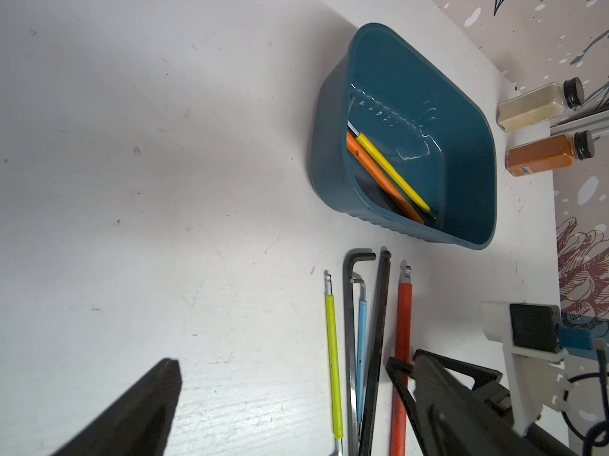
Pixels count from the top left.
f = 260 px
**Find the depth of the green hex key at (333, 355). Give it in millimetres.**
249mm.

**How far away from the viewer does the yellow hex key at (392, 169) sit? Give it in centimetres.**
29.0cm.

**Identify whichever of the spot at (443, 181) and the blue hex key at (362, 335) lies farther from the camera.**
The spot at (443, 181).

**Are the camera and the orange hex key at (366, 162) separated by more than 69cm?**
No.

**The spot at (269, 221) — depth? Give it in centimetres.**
22.7cm.

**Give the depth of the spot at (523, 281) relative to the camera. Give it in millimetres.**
504mm.

